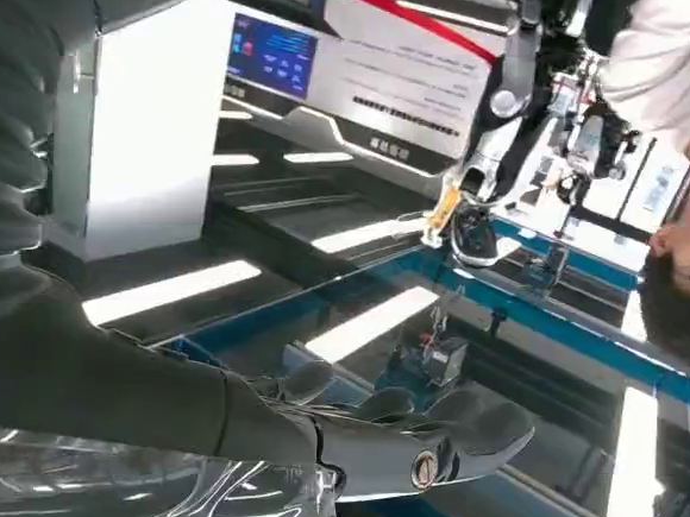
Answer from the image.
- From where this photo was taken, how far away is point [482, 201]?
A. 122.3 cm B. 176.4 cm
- B. 176.4 cm
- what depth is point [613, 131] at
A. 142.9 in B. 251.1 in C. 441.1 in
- A. 142.9 in
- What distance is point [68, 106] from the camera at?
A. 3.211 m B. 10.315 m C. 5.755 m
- A. 3.211 m
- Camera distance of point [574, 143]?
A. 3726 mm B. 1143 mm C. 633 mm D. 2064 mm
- A. 3726 mm
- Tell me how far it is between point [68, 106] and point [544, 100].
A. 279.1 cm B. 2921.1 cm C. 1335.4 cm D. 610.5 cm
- A. 279.1 cm
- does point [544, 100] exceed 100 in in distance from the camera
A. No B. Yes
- A. No
